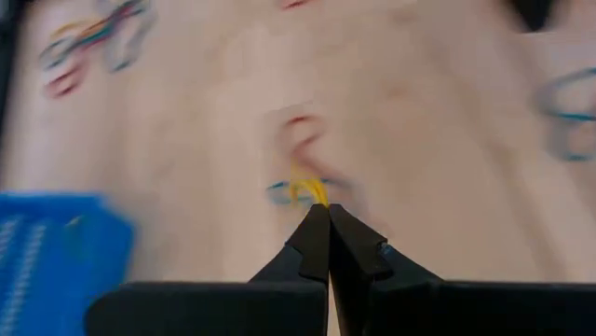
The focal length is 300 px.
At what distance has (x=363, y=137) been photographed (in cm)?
26.7

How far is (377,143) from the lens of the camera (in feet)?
0.864

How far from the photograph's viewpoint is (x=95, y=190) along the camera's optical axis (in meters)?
0.302

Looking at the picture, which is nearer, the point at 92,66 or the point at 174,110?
the point at 174,110

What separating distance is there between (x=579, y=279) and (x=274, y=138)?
0.252m

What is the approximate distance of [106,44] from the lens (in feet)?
1.204

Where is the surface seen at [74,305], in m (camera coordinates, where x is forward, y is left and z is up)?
(0.206, 0.156, -0.093)

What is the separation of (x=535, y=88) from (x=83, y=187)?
1.421ft

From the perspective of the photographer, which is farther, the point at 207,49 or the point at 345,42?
the point at 207,49

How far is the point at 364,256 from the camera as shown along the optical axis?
68 mm

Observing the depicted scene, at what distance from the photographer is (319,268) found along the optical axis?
0.062 metres

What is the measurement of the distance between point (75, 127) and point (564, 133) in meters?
0.471

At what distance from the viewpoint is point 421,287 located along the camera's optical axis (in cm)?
4.1

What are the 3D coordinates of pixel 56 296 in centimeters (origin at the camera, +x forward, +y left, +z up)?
(26.8, 21.9, -11.2)

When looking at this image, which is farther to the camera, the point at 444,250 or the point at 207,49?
the point at 207,49

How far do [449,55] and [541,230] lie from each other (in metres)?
0.166

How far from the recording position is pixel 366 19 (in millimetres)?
308

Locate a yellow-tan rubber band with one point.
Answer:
(308,187)
